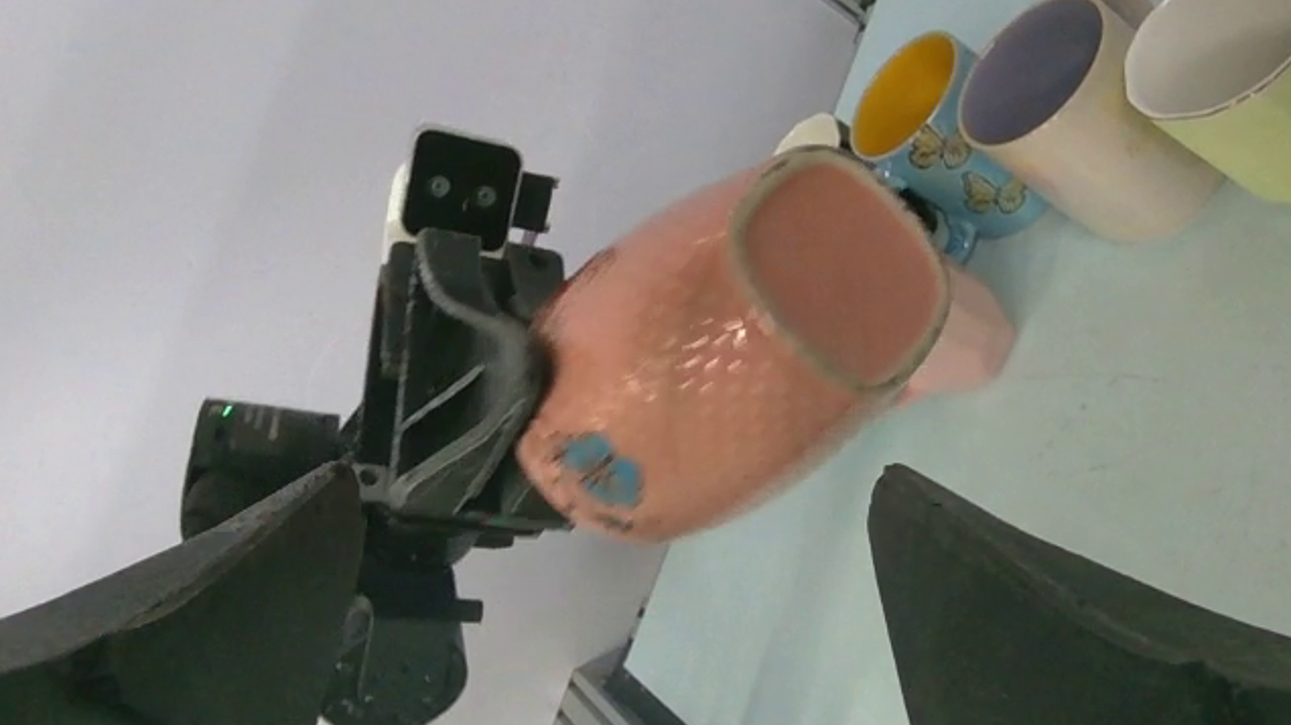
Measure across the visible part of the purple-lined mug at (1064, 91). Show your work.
Physical size: about 13.5 cm
Opposite edges: (1029, 8), (1128, 239)
Size in pixels = sqrt((1128 - 1029)^2 + (239 - 8)^2) = 251 px
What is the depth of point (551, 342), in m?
0.214
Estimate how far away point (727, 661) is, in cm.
66.1
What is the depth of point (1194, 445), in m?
0.417
